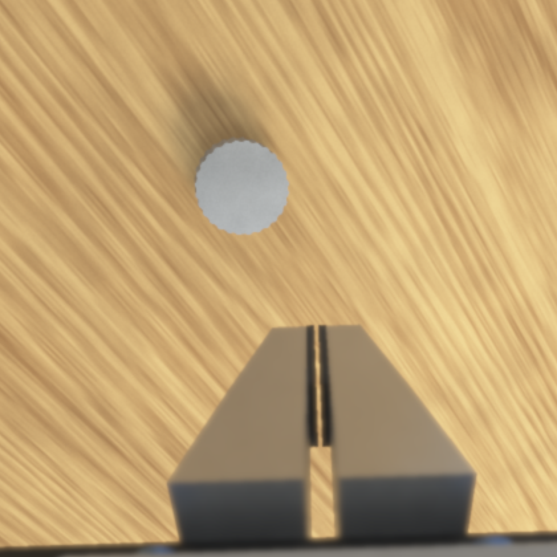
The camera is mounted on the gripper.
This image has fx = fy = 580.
Question: Where do I need to move, side to side and up and down, to be pointing at the point at (23, 32) (inches)? Return JSON. Count right and down as positive.
Answer: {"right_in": -4.2, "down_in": -1.7}

Question: State the up/down offset of the point at (174, 366) from the gripper's pointing line in the gripper's frame. Give it in inches. Return JSON. Use signs: + is down.
Answer: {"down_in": 3.9}

Question: How far laterally do the gripper fingers have to travel to be aligned with the cap at (240, 186) (inches)? Return JSON. Positive means right.
Answer: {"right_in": -1.1}

Question: how much to nudge the hand left or right for the point at (227, 127)
Give it in inches. Return JSON. Positive means right.
Answer: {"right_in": -1.4}

Question: How far left or right of the fingertips is the point at (174, 366) (inches)? Return JSON. Positive means right.
Answer: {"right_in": -2.5}

Question: find the forward offset of the cap at (240, 186) from the fingertips along the tool axis
Give it in inches. Return JSON.
Answer: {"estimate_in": 5.4}

